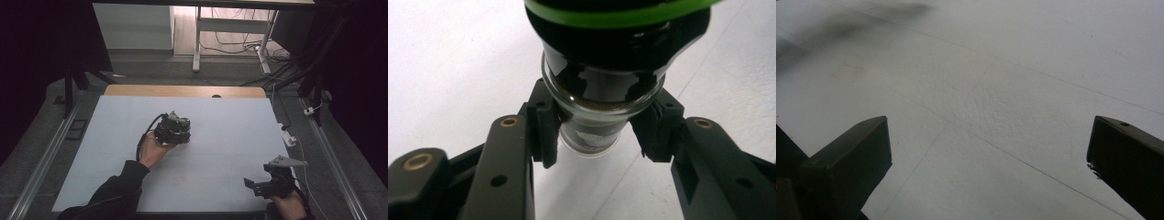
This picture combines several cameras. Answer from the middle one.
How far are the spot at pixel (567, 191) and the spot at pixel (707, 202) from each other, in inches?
4.5 inches
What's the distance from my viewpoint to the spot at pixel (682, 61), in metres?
0.208 metres
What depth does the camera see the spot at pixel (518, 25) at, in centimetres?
21.1 centimetres
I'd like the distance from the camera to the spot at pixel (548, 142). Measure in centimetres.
8.4 centimetres
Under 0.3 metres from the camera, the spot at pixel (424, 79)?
yes
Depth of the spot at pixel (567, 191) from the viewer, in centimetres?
15.2 centimetres
